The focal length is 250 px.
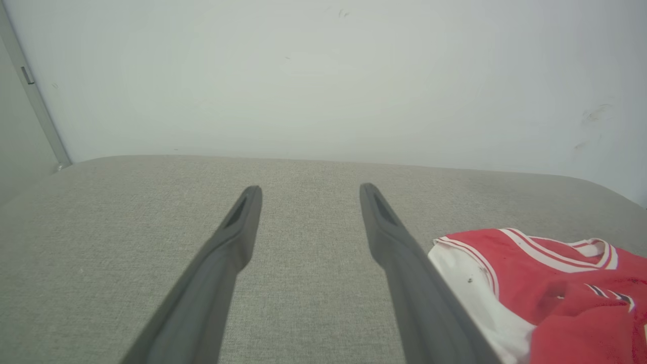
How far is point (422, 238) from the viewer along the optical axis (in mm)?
292

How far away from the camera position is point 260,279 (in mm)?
228

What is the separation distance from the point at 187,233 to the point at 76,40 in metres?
0.530

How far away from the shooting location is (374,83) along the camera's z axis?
0.559 m

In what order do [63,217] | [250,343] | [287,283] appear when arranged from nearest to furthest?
1. [250,343]
2. [287,283]
3. [63,217]

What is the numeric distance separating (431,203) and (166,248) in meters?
0.337

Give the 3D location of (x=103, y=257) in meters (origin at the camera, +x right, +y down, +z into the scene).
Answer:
(-0.215, 0.081, 0.235)

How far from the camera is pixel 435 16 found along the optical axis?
0.502 m

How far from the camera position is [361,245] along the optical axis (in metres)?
0.274

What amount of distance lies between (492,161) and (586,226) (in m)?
0.373

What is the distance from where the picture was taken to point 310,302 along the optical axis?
215 mm

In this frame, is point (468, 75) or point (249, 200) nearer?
point (249, 200)

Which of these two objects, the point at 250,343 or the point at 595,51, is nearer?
the point at 250,343

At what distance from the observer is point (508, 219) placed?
13.52 inches

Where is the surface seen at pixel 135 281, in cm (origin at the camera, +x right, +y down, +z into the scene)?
(-16.8, 9.6, 21.7)

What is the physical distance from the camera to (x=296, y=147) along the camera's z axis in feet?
2.043

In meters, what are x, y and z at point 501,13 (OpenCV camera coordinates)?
(0.382, -0.343, 0.508)

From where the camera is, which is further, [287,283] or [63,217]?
[63,217]

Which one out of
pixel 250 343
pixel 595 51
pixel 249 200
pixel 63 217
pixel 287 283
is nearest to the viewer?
pixel 249 200

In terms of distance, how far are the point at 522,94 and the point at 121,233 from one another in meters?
0.835

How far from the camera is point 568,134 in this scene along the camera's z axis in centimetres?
66.9

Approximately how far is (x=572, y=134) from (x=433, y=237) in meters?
0.710

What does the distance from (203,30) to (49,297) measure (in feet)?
1.605
